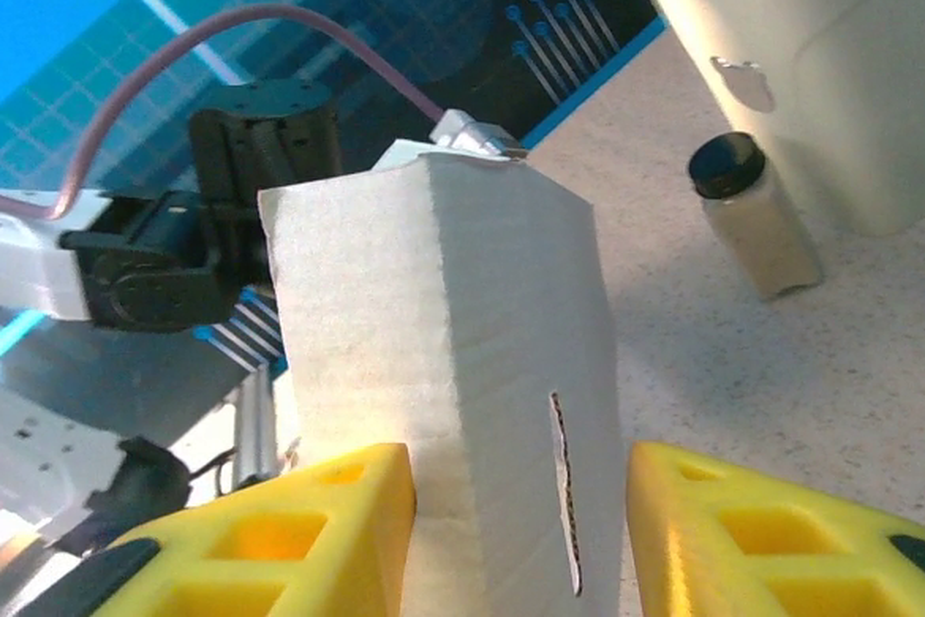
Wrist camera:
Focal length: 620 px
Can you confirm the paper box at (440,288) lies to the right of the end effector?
no
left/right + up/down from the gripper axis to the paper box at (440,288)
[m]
left: 0.012 metres, up: 0.022 metres
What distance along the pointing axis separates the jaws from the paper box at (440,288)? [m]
0.017 metres
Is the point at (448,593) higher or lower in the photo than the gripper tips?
lower
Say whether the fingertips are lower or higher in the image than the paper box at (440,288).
lower
